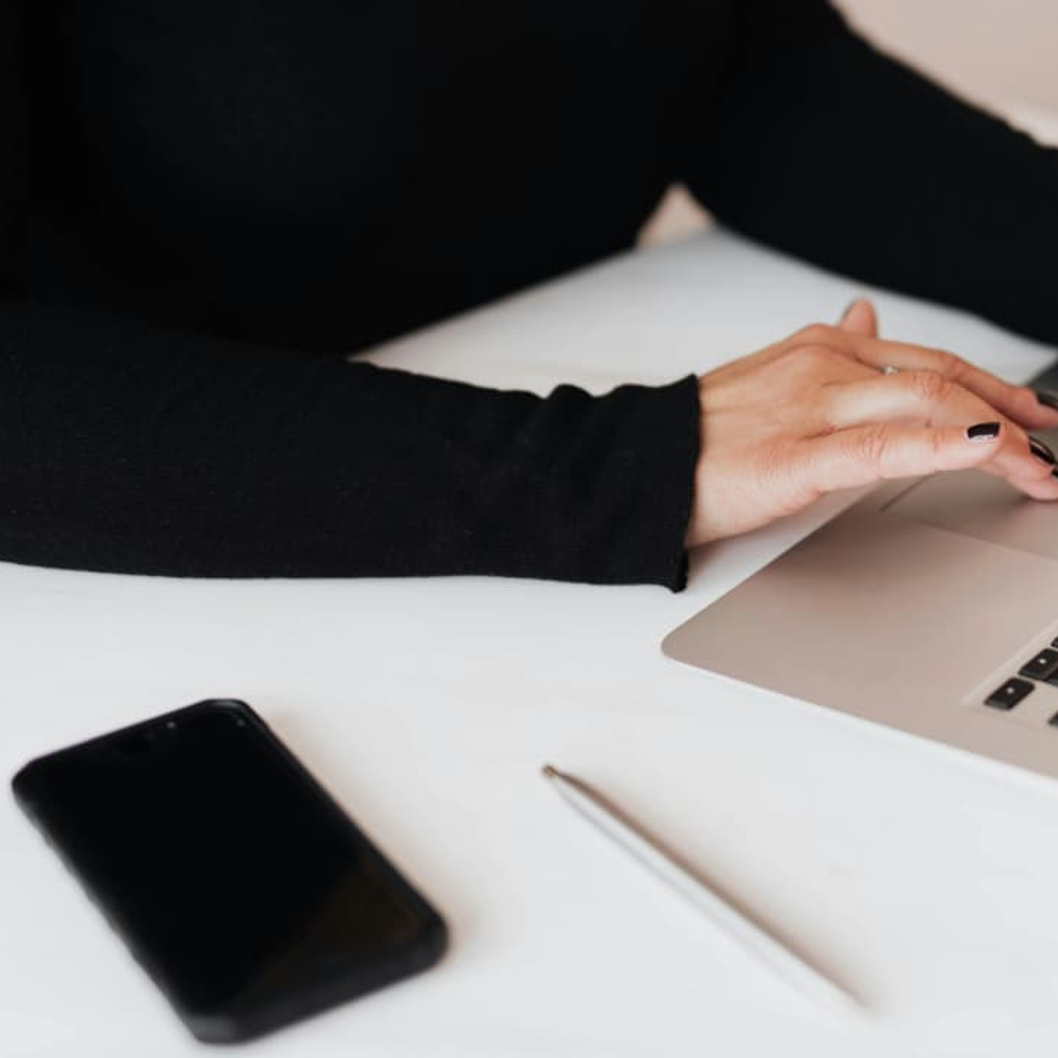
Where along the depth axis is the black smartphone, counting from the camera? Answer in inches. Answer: 33.1 inches.
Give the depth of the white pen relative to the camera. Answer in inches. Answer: 33.0 inches.
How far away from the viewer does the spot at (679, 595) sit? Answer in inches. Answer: 39.5 inches.
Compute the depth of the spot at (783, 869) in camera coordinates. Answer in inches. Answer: 33.6 inches.
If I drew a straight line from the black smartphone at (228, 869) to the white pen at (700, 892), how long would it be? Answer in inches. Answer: 5.8 inches.
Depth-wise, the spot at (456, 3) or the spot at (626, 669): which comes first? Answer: The spot at (626, 669).
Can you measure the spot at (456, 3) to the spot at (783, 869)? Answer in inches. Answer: 19.6 inches.
